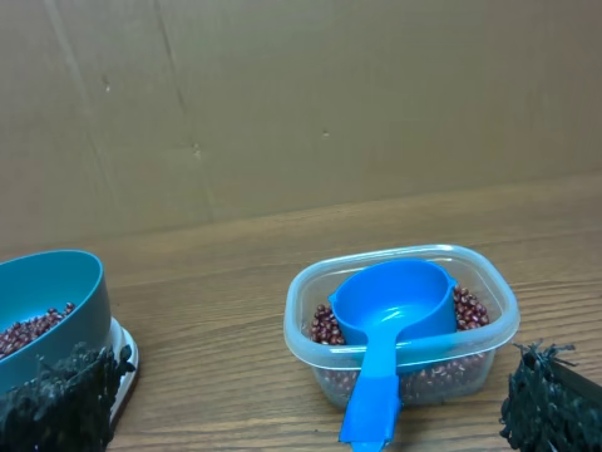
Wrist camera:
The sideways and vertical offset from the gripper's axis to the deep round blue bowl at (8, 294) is 28.4 centimeters to the left and 14.0 centimeters down.
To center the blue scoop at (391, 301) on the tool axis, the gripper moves 6.0 centimeters to the right and 12.7 centimeters down.
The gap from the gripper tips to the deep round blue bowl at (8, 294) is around 39.4 centimeters.
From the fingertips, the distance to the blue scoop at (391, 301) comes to 25.2 centimeters.
